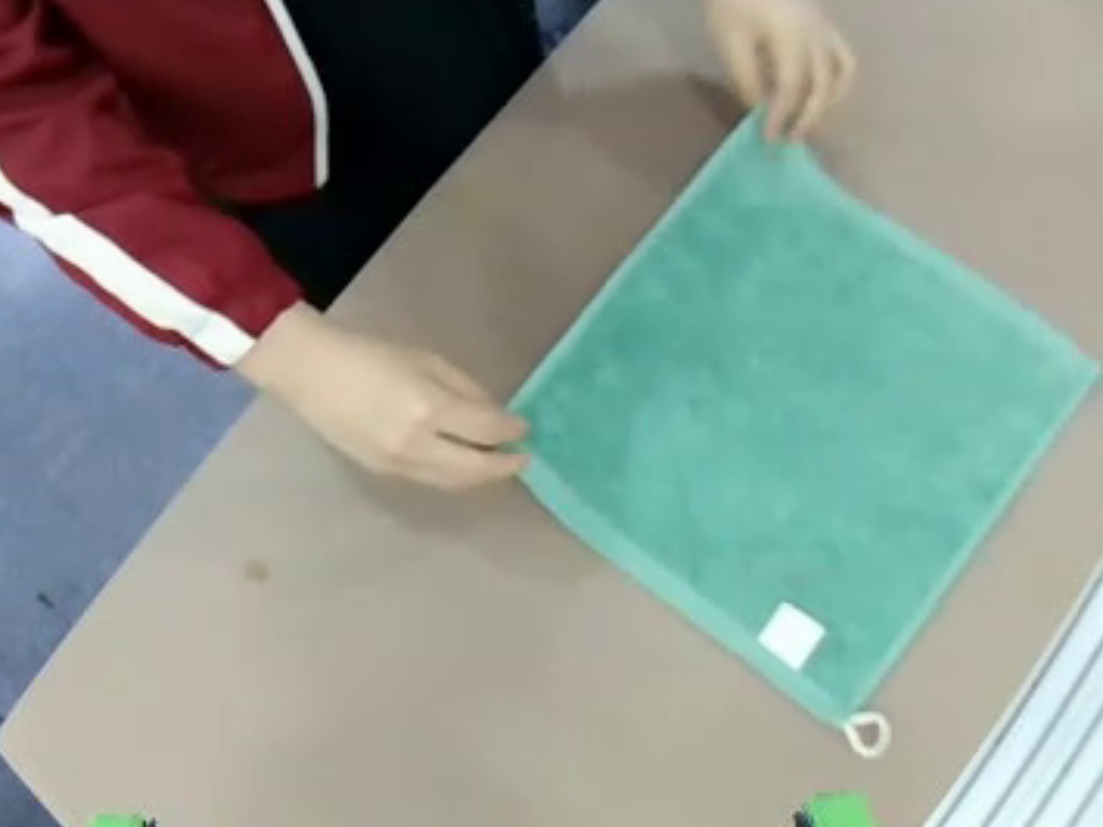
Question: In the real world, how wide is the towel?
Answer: 32.2 cm.

